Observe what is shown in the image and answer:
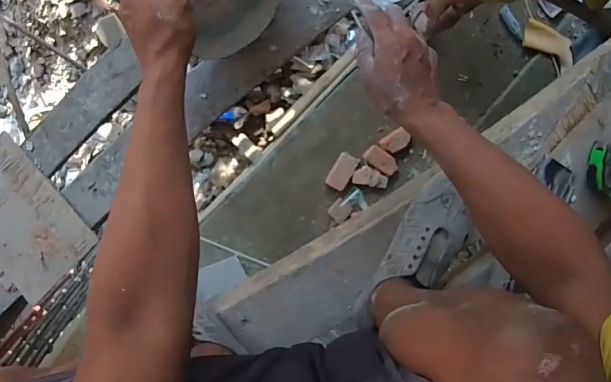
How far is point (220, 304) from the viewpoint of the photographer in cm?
61.8

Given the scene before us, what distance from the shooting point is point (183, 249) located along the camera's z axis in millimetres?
328

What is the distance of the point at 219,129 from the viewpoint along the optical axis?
2.428 m

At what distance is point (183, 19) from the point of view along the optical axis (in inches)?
13.62

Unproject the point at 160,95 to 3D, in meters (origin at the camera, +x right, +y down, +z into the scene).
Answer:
(-0.121, -0.080, 0.342)

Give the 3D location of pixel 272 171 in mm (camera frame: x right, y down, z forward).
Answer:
(-185, -108, 2437)

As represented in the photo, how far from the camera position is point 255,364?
42.8cm

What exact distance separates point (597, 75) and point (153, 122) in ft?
2.053

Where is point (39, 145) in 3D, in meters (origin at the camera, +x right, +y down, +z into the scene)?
(-0.375, -0.061, 0.526)

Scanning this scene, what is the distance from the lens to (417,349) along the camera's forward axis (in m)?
0.272

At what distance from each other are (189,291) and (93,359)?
0.325 feet

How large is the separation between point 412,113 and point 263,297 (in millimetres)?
340

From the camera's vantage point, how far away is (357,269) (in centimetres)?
59.4

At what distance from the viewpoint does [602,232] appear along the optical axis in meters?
0.637

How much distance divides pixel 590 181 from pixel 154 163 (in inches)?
23.84

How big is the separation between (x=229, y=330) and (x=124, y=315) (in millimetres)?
339

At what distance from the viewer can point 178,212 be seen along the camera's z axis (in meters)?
0.331
